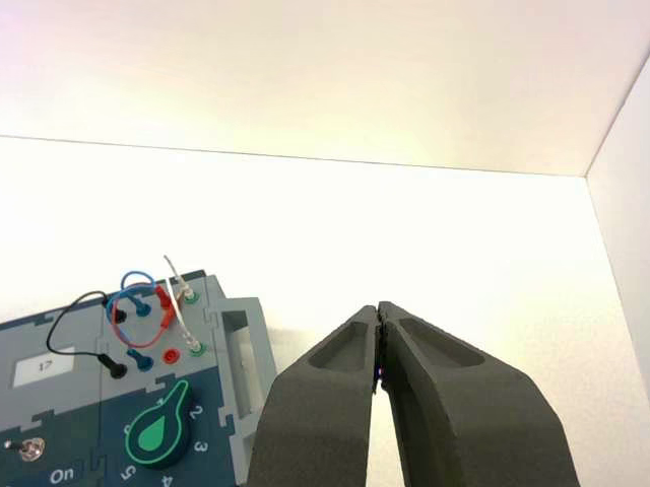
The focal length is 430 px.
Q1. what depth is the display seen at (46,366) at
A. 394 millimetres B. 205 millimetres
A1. A

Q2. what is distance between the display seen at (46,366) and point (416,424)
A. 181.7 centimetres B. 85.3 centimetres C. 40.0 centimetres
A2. C

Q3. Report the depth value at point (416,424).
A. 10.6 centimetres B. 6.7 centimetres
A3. A

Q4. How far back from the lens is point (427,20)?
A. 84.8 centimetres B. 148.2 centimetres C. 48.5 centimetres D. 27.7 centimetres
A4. C

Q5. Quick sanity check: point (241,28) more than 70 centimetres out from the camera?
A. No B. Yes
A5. A

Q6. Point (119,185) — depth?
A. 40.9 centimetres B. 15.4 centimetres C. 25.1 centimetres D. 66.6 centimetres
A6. D

